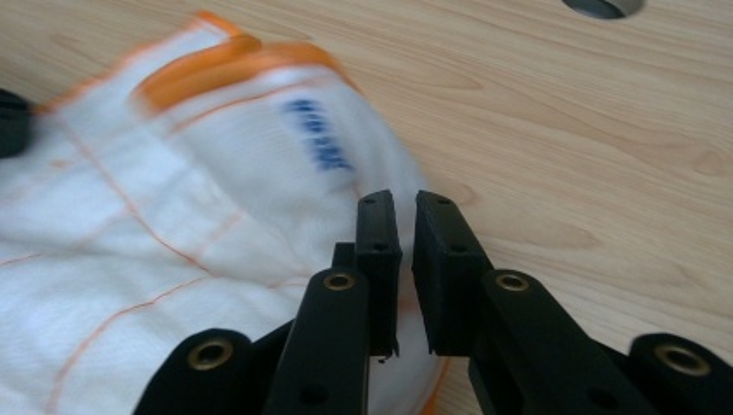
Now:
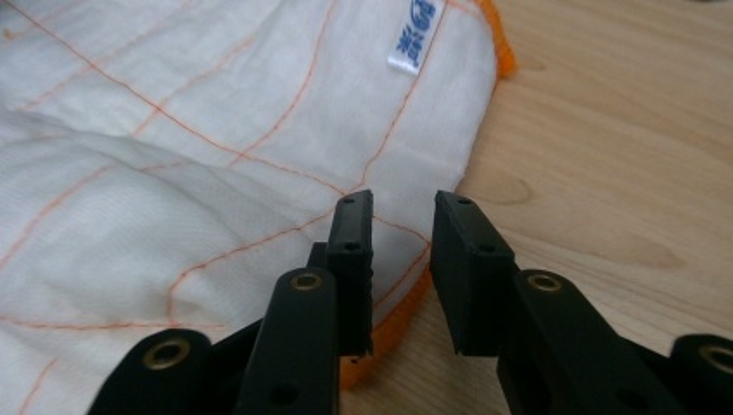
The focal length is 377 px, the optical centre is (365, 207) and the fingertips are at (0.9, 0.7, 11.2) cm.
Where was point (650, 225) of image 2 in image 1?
[574, 214]
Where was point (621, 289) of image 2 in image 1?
[551, 269]
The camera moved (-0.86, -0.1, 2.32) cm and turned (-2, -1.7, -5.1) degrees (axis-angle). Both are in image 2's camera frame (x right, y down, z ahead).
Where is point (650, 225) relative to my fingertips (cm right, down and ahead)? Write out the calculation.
In image 1: (574, 214)
Lens distortion: small
With the camera's turn undone = (574, 214) rotated by (2, 1.7, 5.1) degrees = (588, 220)
Disparity in x = 588 − 650 = -62 px
Pixels from centre = 588 − 365 = 223 px
Depth = (focal length × move right − pixels from centre × move ahead) ÷ disparity = (377 × (-0.86) − 223 × 2.32) ÷ (-62) = (-324.22 − 517.36) ÷ (-62) = -841.58 ÷ (-62) = 13.6 cm
Right of the camera = (x − centre x) × depth ÷ focal length = (650 − 365) × 13.6 ÷ 377 = 10.3 cm
Down from the camera = (y − centre y) × depth ÷ focal length = (225 − 207) × 13.6 ÷ 377 = 0.6 cm
Offset = (right, down, depth) − fingertips = (10.3, 0.6, 13.6) − (0.9, 0.7, 11.2) = (9.4, -0.1, 2.4) cm
Between the fingers? no
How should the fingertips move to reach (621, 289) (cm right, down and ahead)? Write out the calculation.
In image 1: (551, 269)
Lens distortion: small
With the camera's turn undone = (551, 269) rotated by (2, 1.7, 5.1) degrees = (558, 273)
Disparity in x = 558 − 621 = -63 px
Pixels from centre = 558 − 365 = 193 px
Depth = (focal length × move right − pixels from centre × move ahead) ÷ disparity = (377 × (-0.86) − 193 × 2.32) ÷ (-63) = (-324.22 − 447.76) ÷ (-63) = -771.98 ÷ (-63) = 12.3 cm
Right of the camera = (x − centre x) × depth ÷ focal length = (621 − 365) × 12.3 ÷ 377 = 8.4 cm
Down from the camera = (y − centre y) × depth ÷ focal length = (289 − 207) × 12.3 ÷ 377 = 2.7 cm
Offset = (right, down, depth) − fingertips = (8.4, 2.7, 12.3) − (0.9, 0.7, 11.2) = (7.5, 2.0, 1.1) cm
Between the fingers? no
